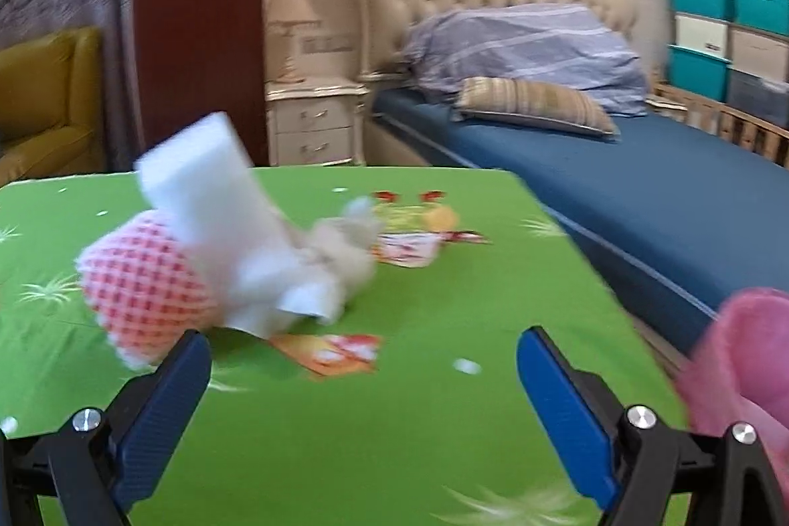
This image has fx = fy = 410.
**Question:** If the white foam block at (211, 197) were nudged slightly leftward in the image, would it get farther sideways from the orange wrapper?
**Answer:** yes

**Question:** Scanning the photo from right to left, which object comes up first: the orange wrapper or the white foam block at (211, 197)?
**Answer:** the orange wrapper

**Question:** To drag a selection box from the center of the white foam block at (211, 197) to the center of the orange wrapper in top-origin pixel coordinates, would the y displacement be negative or positive?
**Answer:** positive

**Question:** Which is nearer to bumping into the top border of the picture: the white foam block at (211, 197) or the orange wrapper?
**Answer:** the white foam block

